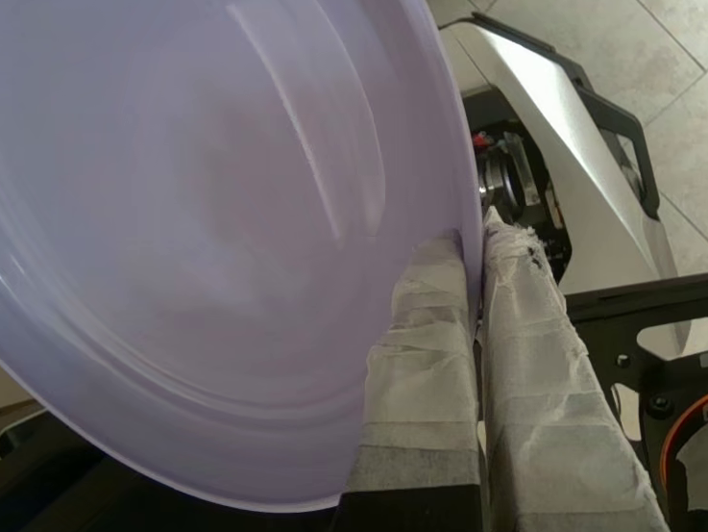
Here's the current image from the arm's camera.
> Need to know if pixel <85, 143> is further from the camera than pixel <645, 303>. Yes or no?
no
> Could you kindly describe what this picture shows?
The picture shows a gripper with two tape-wrapped fingers on either side of the rim of a round lavender dish, with black and silver machinery and a tiled floor in the background.
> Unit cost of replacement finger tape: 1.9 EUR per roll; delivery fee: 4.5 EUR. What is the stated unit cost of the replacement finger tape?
The stated unit cost of the replacement finger tape is 1.9 EUR per roll.
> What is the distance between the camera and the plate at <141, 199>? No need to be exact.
The plate at <141, 199> has a depth from the camera of 22 cm.
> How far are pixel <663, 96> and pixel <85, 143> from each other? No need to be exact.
The straight-line distance between pixel <663, 96> and pixel <85, 143> is 105 cm.
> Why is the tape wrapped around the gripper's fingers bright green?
The wrapping on the gripper's fingers is not bright green but whitish grey.
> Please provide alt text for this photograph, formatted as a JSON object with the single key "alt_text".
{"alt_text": "Two tape-wrapped gripper fingers at the rim of a round, pale purple dish, with robotic equipment and a tiled floor behind."}
